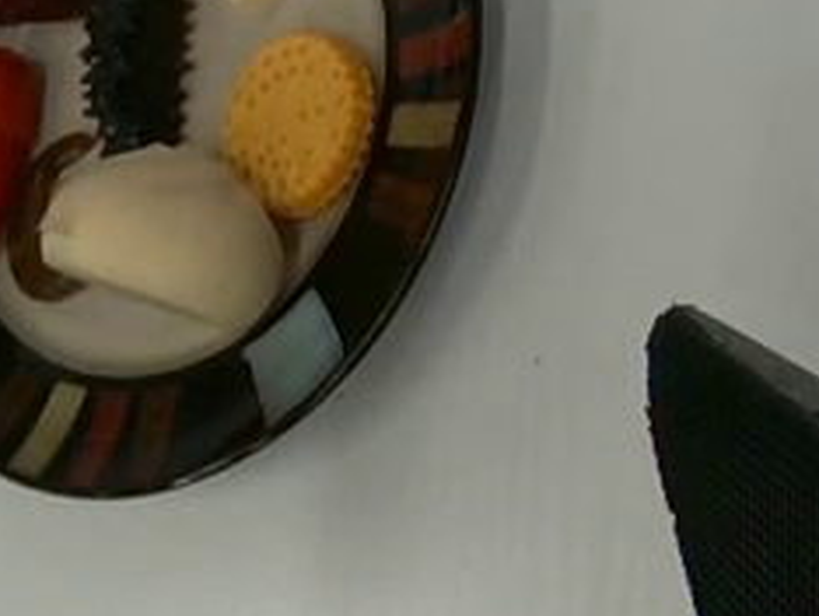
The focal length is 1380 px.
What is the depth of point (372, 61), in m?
0.35
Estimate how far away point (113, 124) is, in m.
0.39
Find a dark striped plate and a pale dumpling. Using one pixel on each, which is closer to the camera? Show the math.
Dark striped plate: pixel (61, 428), depth ≈ 37.4 cm
Pale dumpling: pixel (155, 225), depth ≈ 32.0 cm
Comparison: 32.0 < 37.4
Closer to the camera: pale dumpling
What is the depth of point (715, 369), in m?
0.13
